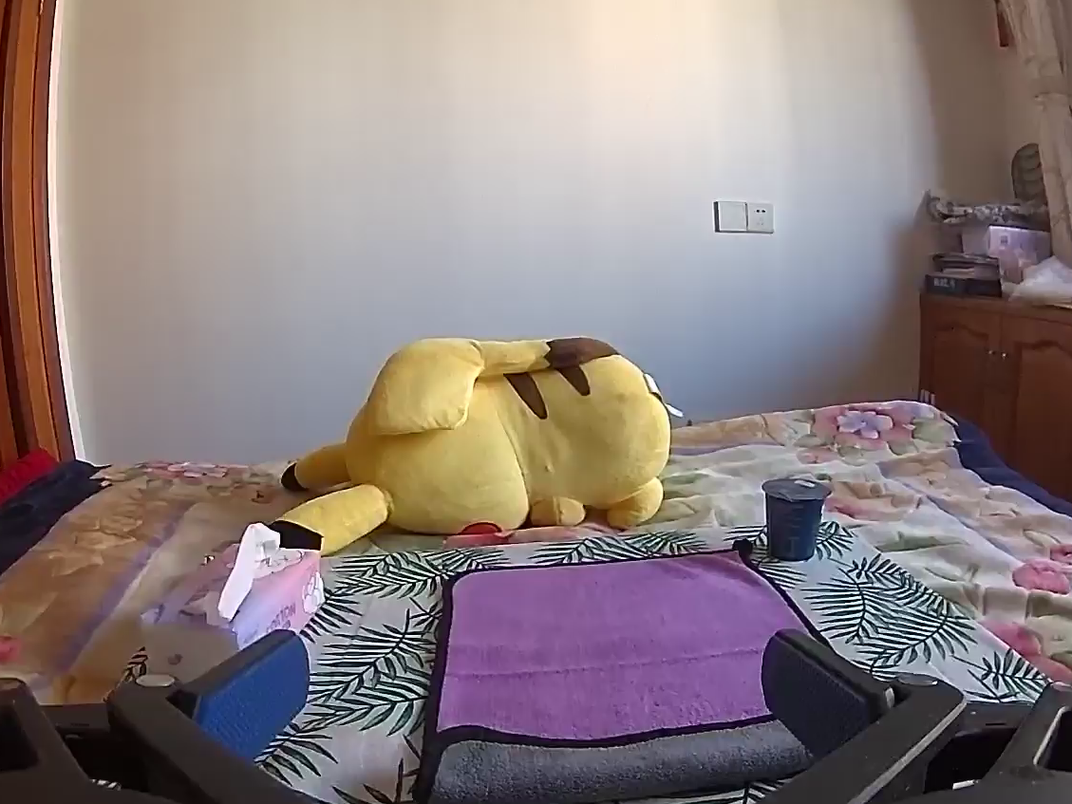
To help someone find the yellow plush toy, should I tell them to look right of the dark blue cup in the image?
No
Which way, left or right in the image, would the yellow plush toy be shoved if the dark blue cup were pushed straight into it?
Left
